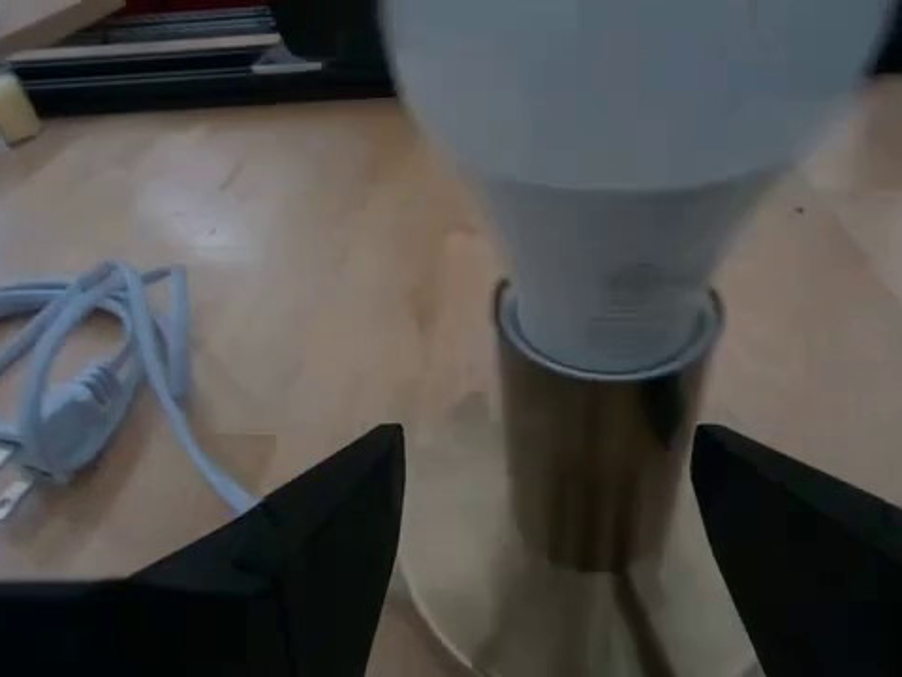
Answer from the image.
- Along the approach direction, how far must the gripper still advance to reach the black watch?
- No black watch in view, so I can't say.
- At which pixel can you see a two-prong plug, and how far away, in centimeters?
- x=70, y=425, 18.6 centimeters
